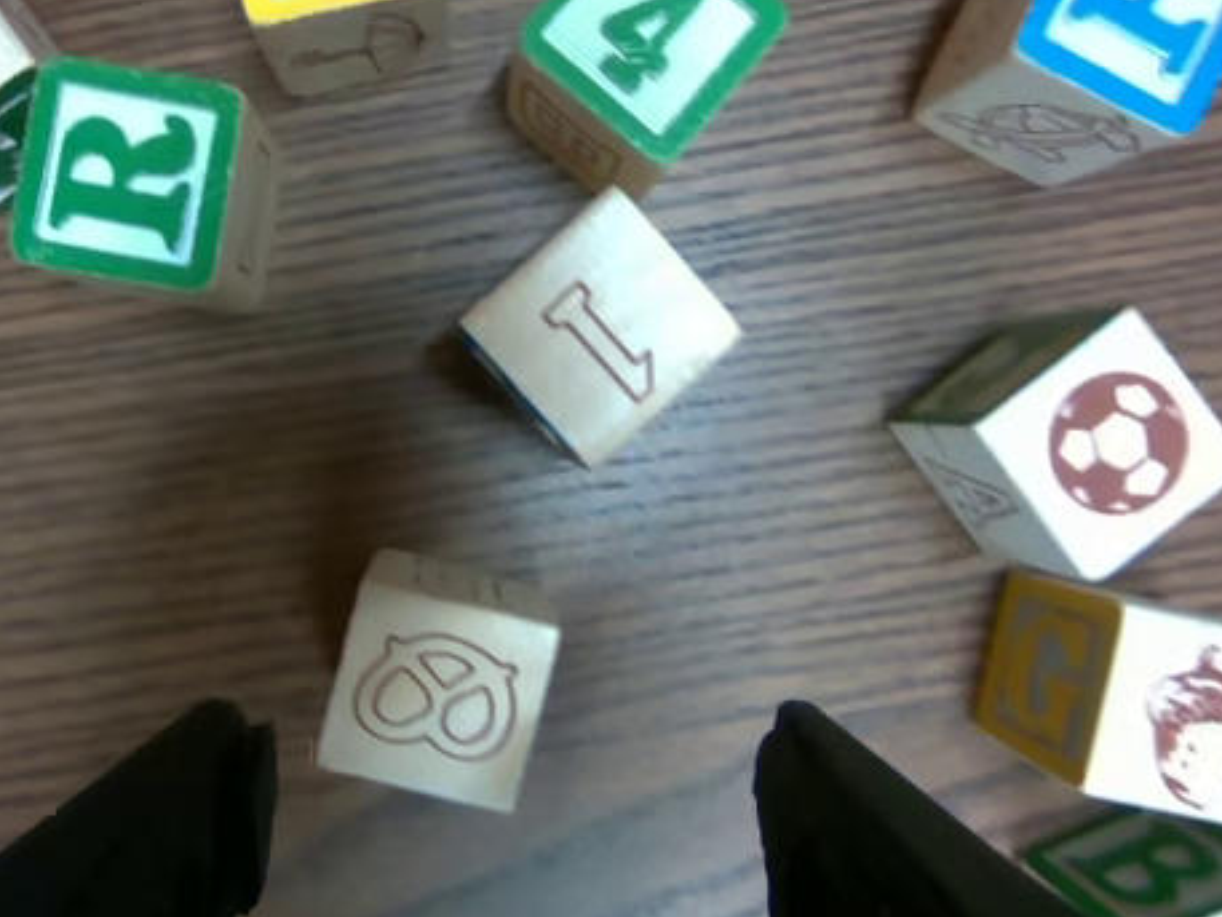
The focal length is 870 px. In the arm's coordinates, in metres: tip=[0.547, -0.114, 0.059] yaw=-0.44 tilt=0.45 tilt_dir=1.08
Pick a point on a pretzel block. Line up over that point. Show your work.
Pretzel block: pixel (439, 683)
Going straight down, the gripper lands at: (473, 673)
Gap right in the picture ≈ -0.005 m
Gap up in the picture ≈ -0.001 m
Picture right, in the arm's axes = (cos(yaw), sin(yaw)) = (cos(-0.44), sin(-0.44)) = (0.905, -0.426)
Picture up, in the arm's axes = (-sin(yaw), cos(yaw)) = (0.426, 0.905)
Move = gap right × picture right + gap up × picture up = -0.005 × (0.905, -0.426) + (-0.001) × (0.426, 0.905) = (-0.005, 0.001) m
Goal = tip + move = (0.547, -0.114) + (-0.005, 0.001) = (0.542, -0.113) m
Distance to move = √((-0.005)² + 0.001²) = 0.005 m
Lined up before the move (within 0.02 m)? 0.005 < 0.02, so yes
